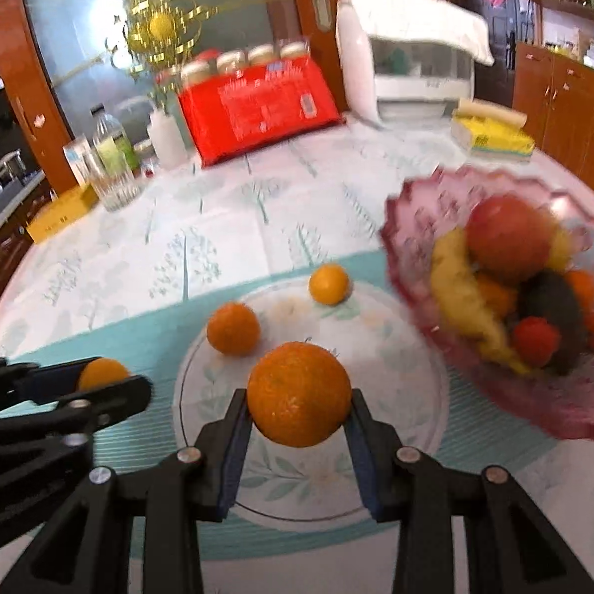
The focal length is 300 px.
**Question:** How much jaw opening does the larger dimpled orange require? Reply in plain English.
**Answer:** The larger dimpled orange measures 37 mm across.

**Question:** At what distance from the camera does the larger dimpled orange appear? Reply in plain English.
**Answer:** The camera depth at the larger dimpled orange is 95 mm.

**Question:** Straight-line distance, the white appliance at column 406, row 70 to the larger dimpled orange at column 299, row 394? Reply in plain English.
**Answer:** The segment joining the white appliance and the larger dimpled orange has a length of 592 mm.

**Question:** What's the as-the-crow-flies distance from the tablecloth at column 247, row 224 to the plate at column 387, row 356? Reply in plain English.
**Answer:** The distance separating the tablecloth and the plate is roughly 227 mm.

